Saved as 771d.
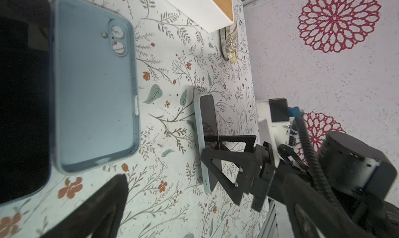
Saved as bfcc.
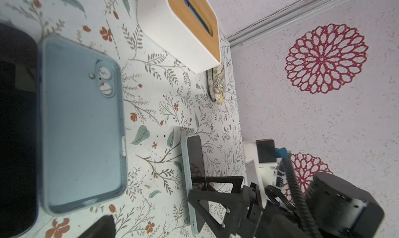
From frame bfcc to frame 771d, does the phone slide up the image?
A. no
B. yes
B. yes
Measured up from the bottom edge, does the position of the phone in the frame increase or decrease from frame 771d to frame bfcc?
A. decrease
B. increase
A. decrease
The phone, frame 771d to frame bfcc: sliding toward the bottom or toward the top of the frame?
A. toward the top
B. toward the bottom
B. toward the bottom
